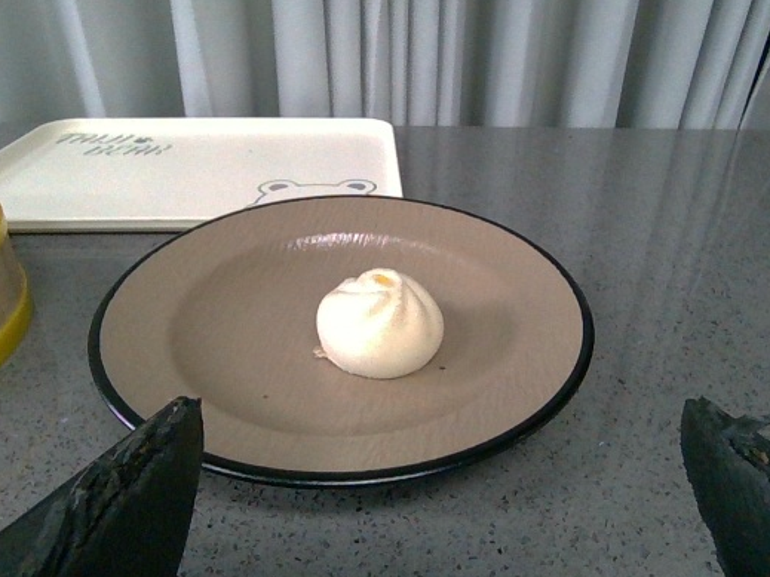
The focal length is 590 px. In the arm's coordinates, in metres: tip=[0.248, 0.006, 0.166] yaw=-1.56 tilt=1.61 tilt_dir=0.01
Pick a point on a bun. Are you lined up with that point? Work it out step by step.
Bun: at (382, 322)
Where the gripper would land if lowered vertically: below the picture
Gap right in the picture ≈ -0.009 m
Gap up in the picture ≈ 0.136 m
Picture right, in the arm's axes = (cos(yaw), sin(yaw)) = (cos(-1.56), sin(-1.56)) = (0.011, -1.000)
Picture up, in the arm's axes = (-sin(yaw), cos(yaw)) = (1.000, 0.011)
Move = gap right × picture right + gap up × picture up = -0.009 × (0.011, -1.000) + 0.136 × (1.000, 0.011) = (0.136, 0.010) m
Goal = tip + move = (0.248, 0.006) + (0.136, 0.010) = (0.384, 0.016) m
Distance to move = √(0.136² + 0.010²) = 0.136 m
Lined up (within 0.02 m)? 0.136 ≥ 0.02, so no
